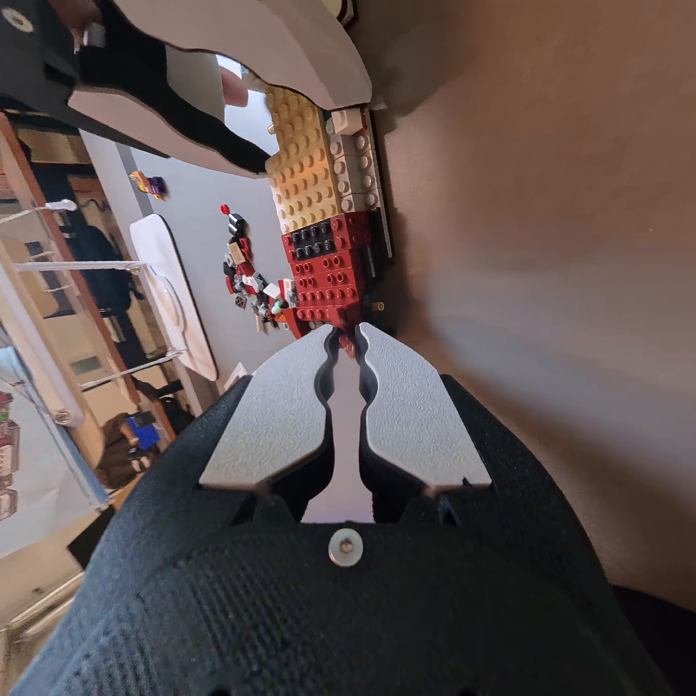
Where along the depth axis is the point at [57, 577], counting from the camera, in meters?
3.635
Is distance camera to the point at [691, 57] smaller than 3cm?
no
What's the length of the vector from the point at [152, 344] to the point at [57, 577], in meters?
3.101
